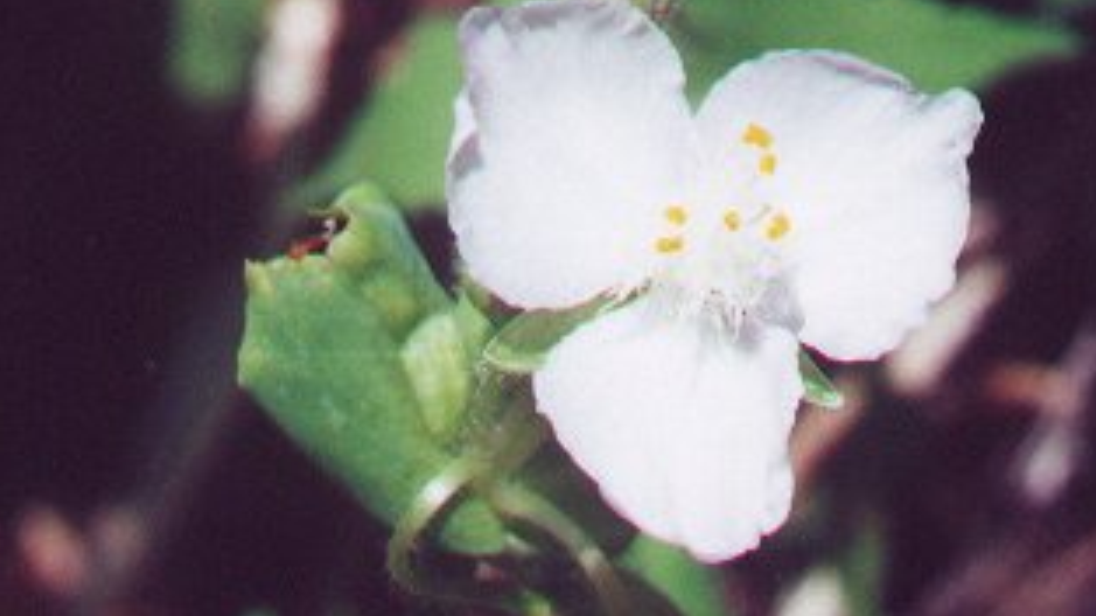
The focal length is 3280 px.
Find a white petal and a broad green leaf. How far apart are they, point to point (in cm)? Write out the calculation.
White petal: pixel (856, 190), depth ≈ 16.4 cm
Broad green leaf: pixel (852, 22), depth ≈ 22.6 cm
Difference in the image plane ≈ 1.6 cm
Depth difference = 22.6 − 16.4 = 6.2 cm
Straight-line distance = √(difference in the image plane² + depth difference²) = √(1.6² + 6.2²) = 6.4 cm
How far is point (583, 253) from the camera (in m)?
0.161
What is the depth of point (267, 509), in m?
0.276
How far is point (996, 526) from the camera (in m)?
0.288
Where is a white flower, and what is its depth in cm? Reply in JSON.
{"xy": [695, 246], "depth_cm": 16.4}
